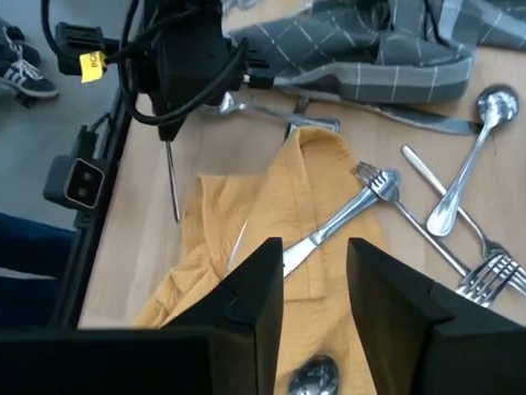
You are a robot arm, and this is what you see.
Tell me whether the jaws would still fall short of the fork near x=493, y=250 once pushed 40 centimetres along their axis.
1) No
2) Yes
1) No
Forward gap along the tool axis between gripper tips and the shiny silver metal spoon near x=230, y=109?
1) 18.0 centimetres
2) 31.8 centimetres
2) 31.8 centimetres
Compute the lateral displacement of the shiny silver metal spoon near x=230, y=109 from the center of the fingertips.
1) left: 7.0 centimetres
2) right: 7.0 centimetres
1) left: 7.0 centimetres
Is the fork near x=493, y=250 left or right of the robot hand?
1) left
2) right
2) right
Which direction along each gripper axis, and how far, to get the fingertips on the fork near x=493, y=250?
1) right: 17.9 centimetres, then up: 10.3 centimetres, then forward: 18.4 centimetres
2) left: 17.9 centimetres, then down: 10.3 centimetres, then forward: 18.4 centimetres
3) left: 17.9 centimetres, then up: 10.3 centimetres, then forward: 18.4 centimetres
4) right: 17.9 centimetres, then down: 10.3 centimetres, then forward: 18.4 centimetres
4) right: 17.9 centimetres, then down: 10.3 centimetres, then forward: 18.4 centimetres
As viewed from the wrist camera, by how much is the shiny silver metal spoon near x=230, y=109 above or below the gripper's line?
up: 0.4 centimetres
